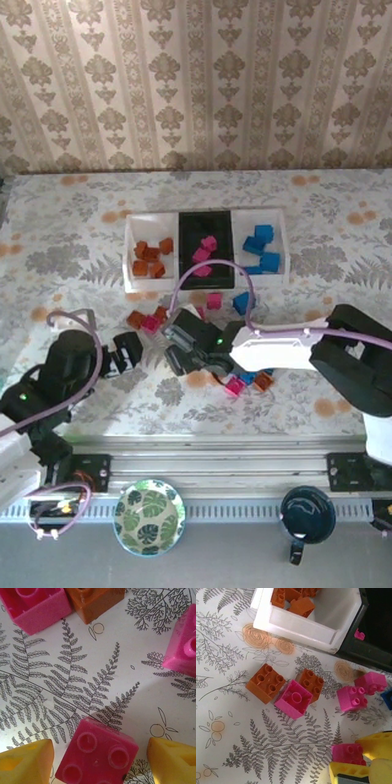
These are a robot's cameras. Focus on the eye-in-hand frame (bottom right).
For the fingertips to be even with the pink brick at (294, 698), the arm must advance 124 millimetres.
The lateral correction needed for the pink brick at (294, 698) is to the right.
